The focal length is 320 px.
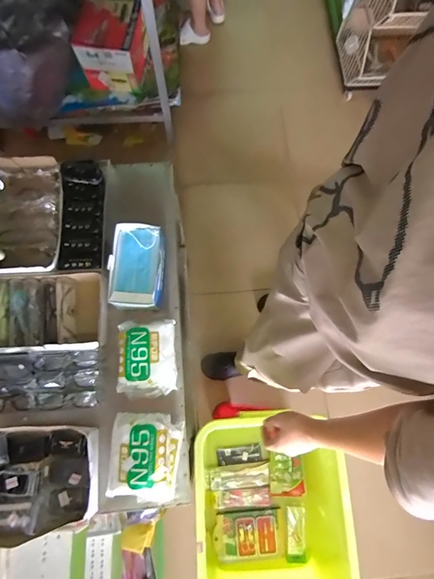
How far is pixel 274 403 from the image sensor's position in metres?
1.41

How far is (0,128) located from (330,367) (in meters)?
1.85

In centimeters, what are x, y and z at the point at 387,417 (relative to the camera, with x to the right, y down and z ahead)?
(23.1, 17.3, 42.8)

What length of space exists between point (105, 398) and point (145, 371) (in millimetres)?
125

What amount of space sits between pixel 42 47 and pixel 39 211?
107.0cm

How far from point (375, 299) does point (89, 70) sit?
183.3 cm

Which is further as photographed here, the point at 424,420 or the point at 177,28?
the point at 177,28

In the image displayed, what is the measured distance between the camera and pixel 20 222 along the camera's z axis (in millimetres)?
758

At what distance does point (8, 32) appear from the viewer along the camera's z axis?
128.3 centimetres

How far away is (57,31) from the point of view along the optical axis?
4.484ft

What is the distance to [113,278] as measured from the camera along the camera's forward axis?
2.287ft

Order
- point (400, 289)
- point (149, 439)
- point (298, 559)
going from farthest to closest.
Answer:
point (298, 559)
point (149, 439)
point (400, 289)

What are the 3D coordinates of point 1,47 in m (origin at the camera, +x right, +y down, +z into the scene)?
(-0.849, -0.955, 1.249)

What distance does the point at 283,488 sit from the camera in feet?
3.32

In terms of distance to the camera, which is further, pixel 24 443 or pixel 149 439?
pixel 24 443

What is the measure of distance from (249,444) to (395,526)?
2.252 ft

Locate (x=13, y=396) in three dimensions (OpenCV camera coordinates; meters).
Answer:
(-0.422, 0.222, 0.657)

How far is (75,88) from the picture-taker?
1642mm

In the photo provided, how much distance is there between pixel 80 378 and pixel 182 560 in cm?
113.1

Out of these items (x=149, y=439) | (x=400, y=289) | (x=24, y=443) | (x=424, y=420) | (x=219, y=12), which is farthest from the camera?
(x=219, y=12)

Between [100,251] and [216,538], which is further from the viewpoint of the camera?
[216,538]

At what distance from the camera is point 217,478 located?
40.25 inches

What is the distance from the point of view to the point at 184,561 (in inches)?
51.52
